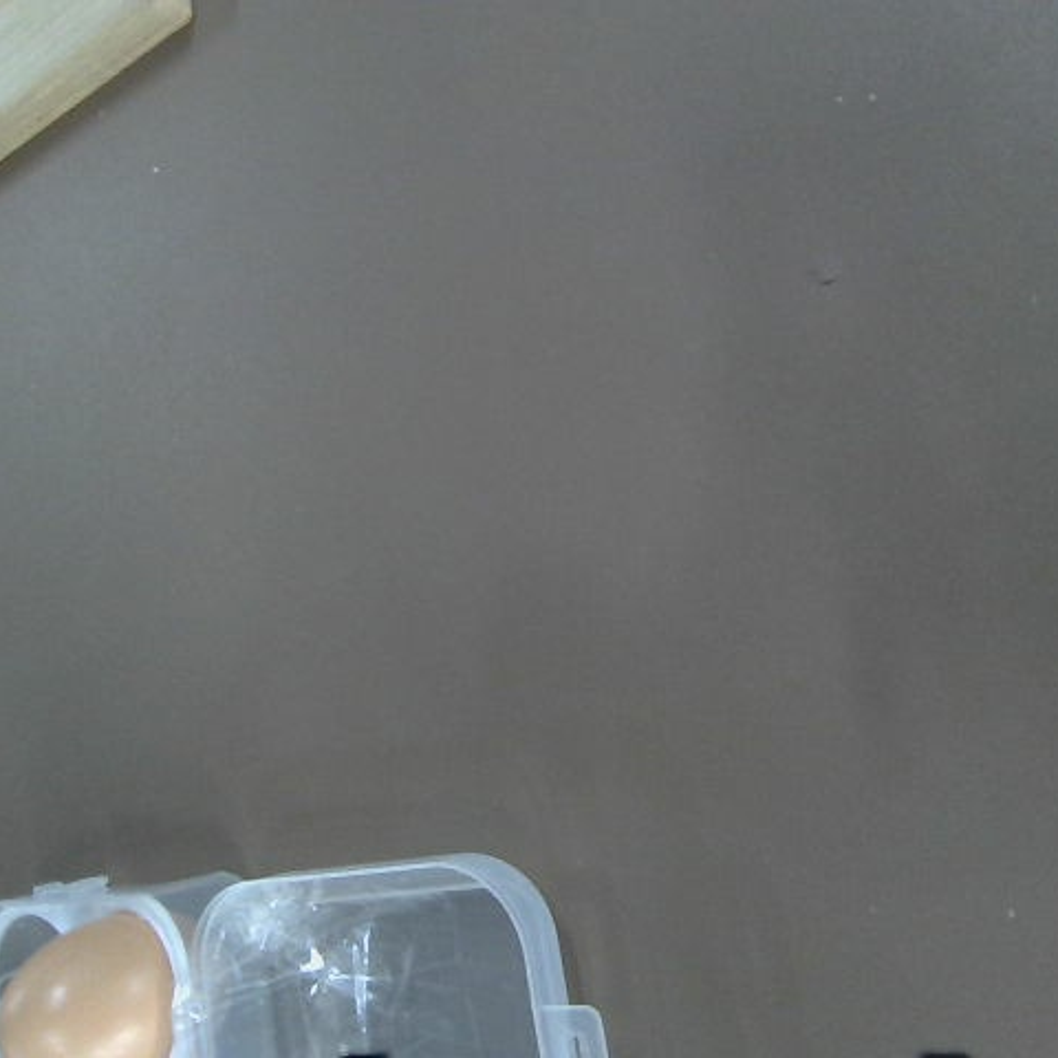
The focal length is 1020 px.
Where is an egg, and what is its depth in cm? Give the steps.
Location: (91, 997)
Edge pixels: (9, 985), (173, 985)
Size in pixels = 173 - 9 = 164 px
Real size: about 4.3 cm
Distance from the camera = focal length * real size / size in pixels = 1020 * 4.3 / 164 = 26.7 cm
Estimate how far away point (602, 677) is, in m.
0.25
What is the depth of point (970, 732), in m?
0.21
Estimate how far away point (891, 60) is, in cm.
22.7
